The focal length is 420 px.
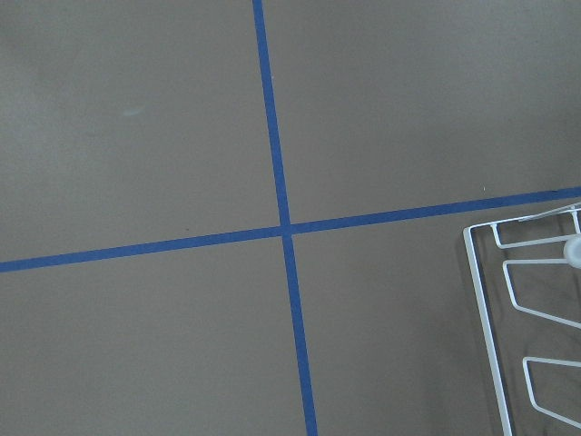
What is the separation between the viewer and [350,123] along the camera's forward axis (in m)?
0.430

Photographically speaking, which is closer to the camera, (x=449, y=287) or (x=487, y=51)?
(x=449, y=287)

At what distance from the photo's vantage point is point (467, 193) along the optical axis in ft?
1.369

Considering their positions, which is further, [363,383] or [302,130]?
[302,130]

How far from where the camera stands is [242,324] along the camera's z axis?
1.332 feet

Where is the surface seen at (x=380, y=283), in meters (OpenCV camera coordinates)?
(0.087, 0.062, 0.407)

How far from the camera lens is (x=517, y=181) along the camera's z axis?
418mm

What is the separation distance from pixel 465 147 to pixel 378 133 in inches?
3.47

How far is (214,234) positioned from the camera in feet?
1.372

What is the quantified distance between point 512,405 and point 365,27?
1.306 ft

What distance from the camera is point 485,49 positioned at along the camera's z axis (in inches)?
17.23

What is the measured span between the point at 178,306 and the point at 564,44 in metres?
0.477

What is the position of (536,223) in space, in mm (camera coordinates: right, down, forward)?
(239, 4, 409)

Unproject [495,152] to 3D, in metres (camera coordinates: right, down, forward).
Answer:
(0.205, -0.068, 0.422)

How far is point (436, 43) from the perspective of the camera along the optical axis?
0.440 metres

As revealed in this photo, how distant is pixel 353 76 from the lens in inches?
17.20

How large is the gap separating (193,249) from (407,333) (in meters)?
0.222

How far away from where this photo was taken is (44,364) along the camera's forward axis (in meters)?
0.406

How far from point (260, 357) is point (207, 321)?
61 mm

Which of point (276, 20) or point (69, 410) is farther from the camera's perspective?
point (276, 20)

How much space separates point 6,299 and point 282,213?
0.286 meters
